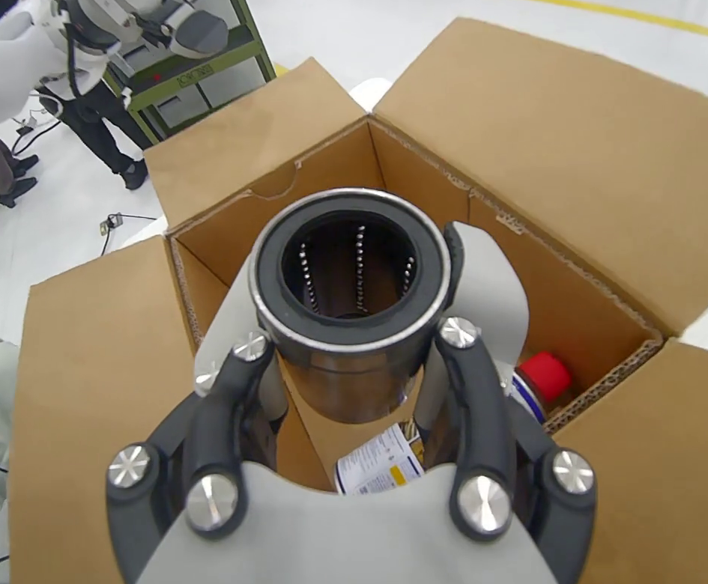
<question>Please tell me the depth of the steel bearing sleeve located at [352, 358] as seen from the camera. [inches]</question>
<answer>The camera is 3.3 in from the steel bearing sleeve located at [352, 358].</answer>
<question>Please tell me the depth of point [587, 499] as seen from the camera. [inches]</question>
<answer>The camera is 2.5 in from point [587, 499].</answer>
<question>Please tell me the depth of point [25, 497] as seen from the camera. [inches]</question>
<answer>The camera is 8.0 in from point [25, 497].</answer>
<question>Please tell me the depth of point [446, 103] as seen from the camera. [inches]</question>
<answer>The camera is 11.1 in from point [446, 103].</answer>
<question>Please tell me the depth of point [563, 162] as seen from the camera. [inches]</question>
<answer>The camera is 8.4 in from point [563, 162].</answer>
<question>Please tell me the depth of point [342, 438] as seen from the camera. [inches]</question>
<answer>The camera is 13.1 in from point [342, 438].</answer>
